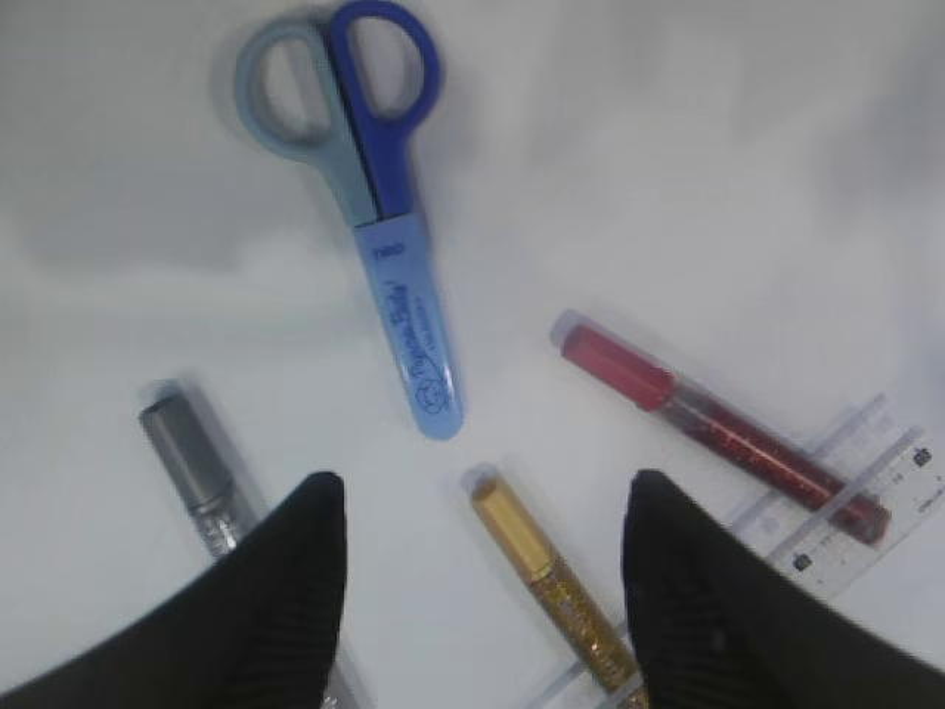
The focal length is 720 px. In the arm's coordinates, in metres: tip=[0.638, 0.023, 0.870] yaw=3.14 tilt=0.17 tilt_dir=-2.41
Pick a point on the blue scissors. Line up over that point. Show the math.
Blue scissors: at (362, 161)
Going straight down, the gripper lands at: (444, 357)
Offset right in the picture ≈ -0.021 m
Offset up in the picture ≈ 0.056 m
Picture right, in the arm's axes = (cos(yaw), sin(yaw)) = (cos(3.14), sin(3.14)) = (-1.000, 0.002)
Picture up, in the arm's axes = (-sin(yaw), cos(yaw)) = (-0.002, -1.000)
Move = offset right × picture right + offset up × picture up = -0.021 × (-1.000, 0.002) + 0.056 × (-0.002, -1.000) = (0.021, -0.056) m
Target = tip + move = (0.638, 0.023) + (0.021, -0.056) = (0.659, -0.033) m
Length of the move = √(0.021² + (-0.056)²) = 0.060 m
Lined up to begin with (within 0.02 m)? 0.060 ≥ 0.02, so no
